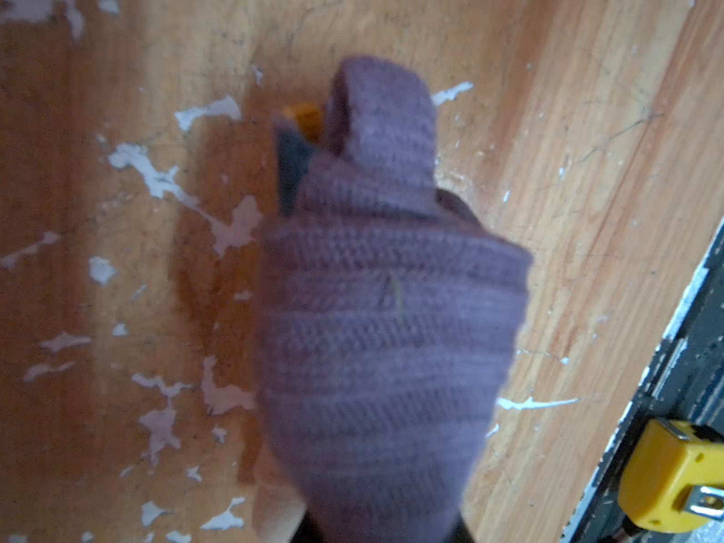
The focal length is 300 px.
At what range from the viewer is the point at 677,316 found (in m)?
0.15

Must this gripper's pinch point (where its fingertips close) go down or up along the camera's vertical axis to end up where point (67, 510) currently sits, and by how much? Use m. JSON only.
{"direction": "down", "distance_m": 0.021}

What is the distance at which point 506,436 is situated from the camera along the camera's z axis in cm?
13.9

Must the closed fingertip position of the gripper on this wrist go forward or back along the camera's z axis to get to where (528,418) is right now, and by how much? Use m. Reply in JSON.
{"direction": "forward", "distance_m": 0.043}

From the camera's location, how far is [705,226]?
12.6cm

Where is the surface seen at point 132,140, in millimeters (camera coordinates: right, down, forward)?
(-54, -29, 74)

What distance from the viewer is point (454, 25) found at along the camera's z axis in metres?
0.08

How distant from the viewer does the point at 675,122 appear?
0.345 ft

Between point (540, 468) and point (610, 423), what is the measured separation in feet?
0.14

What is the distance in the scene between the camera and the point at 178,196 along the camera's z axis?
0.08 meters

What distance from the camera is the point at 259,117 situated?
0.08 m

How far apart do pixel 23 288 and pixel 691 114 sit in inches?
8.50

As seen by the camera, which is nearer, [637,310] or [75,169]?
[75,169]

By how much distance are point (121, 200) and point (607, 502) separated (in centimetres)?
28.3

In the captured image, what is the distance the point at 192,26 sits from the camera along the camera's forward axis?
69 millimetres

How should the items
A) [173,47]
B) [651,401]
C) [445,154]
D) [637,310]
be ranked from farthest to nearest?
[651,401]
[637,310]
[445,154]
[173,47]

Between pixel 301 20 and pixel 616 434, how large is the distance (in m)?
0.23

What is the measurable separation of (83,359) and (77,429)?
0.87 inches

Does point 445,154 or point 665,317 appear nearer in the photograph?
point 445,154

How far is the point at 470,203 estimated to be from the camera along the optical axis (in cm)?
9.8

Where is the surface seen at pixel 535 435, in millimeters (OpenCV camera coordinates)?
(84, 73, 144)

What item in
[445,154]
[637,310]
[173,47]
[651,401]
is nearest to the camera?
[173,47]

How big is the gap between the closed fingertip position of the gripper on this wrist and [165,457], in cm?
6.8

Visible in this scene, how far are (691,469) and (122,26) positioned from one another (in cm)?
27.7

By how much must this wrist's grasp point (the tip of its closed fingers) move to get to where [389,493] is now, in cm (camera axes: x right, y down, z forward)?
(0.0, -1.4, -4.5)

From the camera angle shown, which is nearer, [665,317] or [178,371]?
[178,371]

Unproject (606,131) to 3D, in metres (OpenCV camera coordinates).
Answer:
(0.085, -0.045, 0.100)
